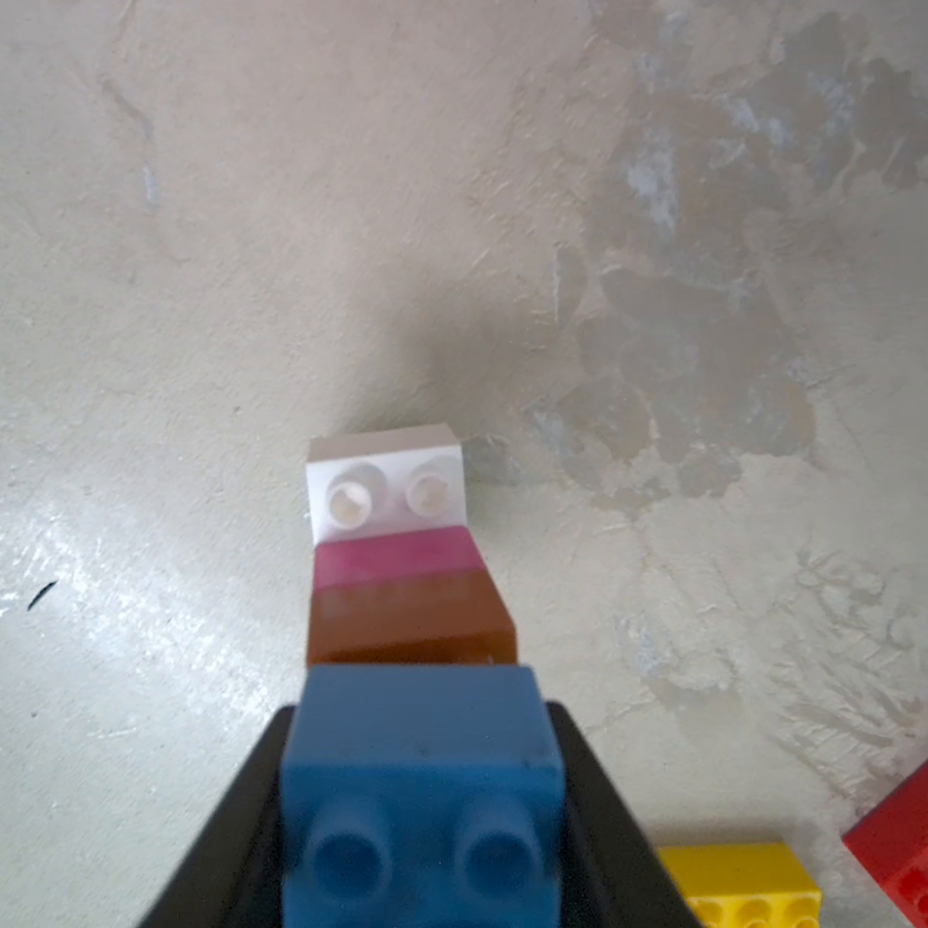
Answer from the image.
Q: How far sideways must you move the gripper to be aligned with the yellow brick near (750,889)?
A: Right by 4.1 inches.
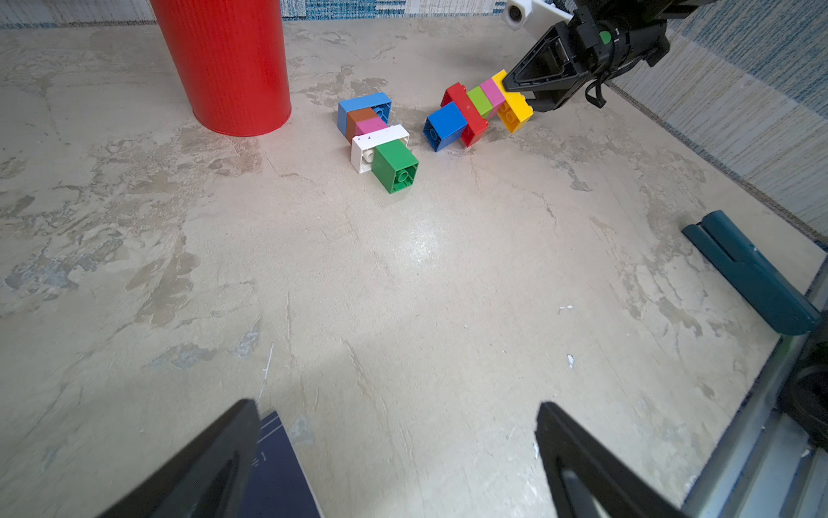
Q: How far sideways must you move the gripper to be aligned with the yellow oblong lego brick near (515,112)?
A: Right by 5.7 inches.
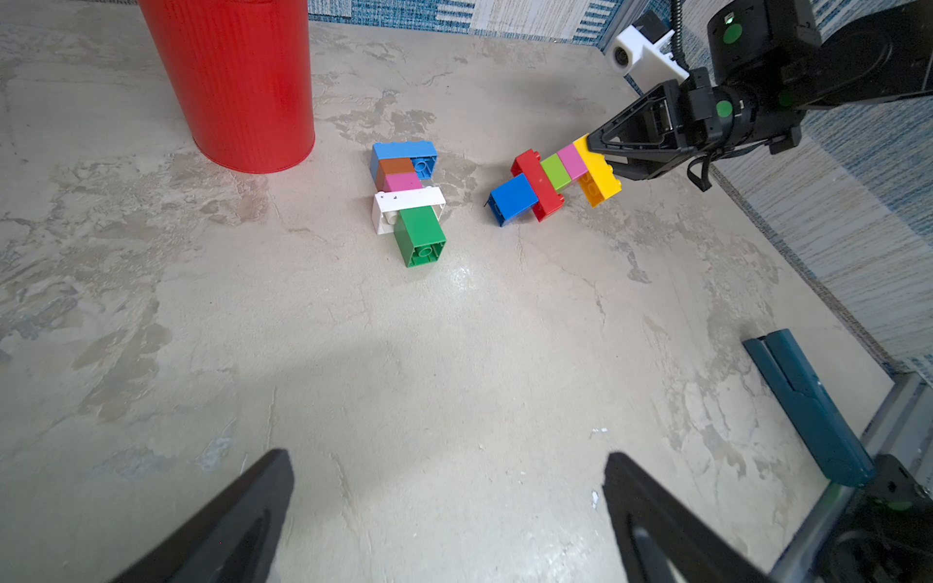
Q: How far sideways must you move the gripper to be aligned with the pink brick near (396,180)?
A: Left by 2.0 inches.
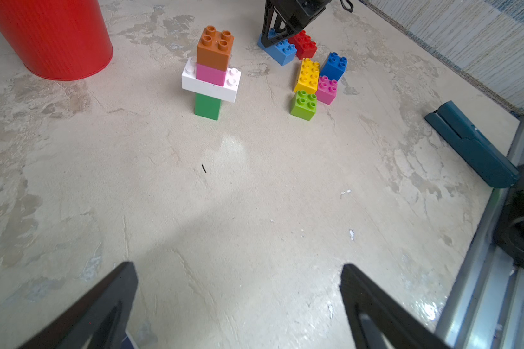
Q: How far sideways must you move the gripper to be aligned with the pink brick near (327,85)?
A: Right by 5.4 inches.
